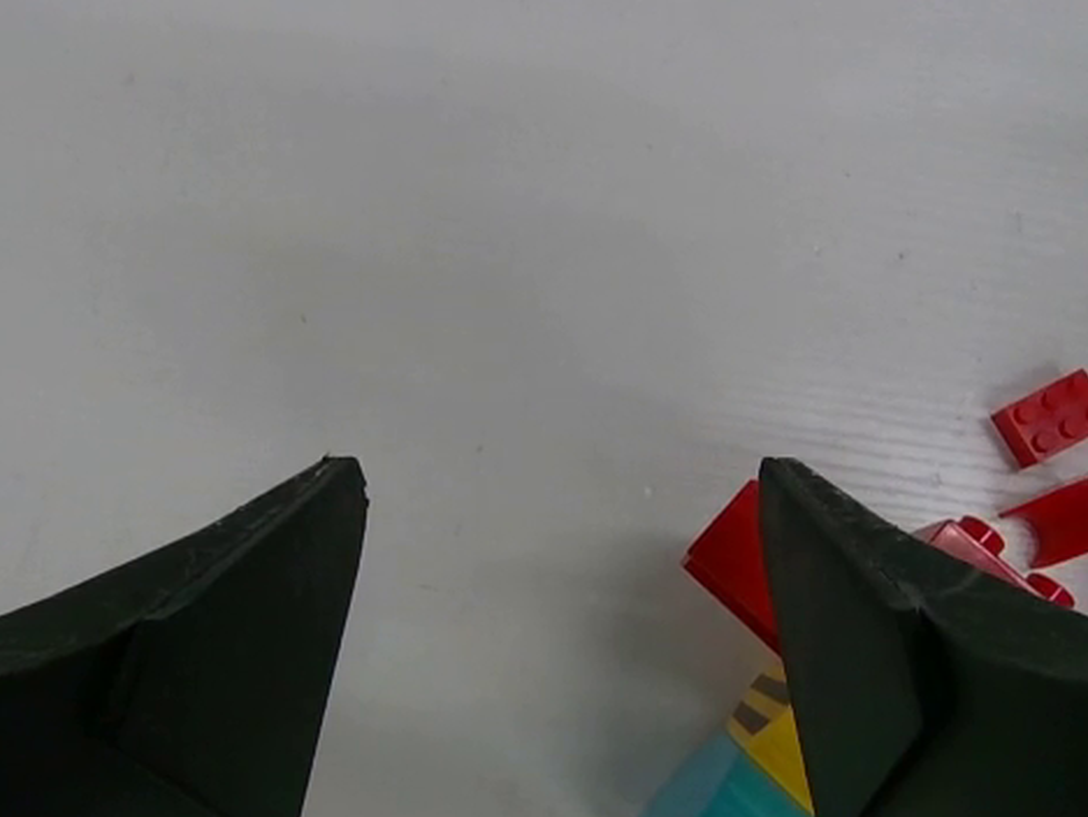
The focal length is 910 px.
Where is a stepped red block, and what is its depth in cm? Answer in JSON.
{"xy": [1059, 416], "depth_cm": 22.5}
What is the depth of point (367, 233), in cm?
25.6
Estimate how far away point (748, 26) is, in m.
0.268
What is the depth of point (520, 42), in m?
0.271
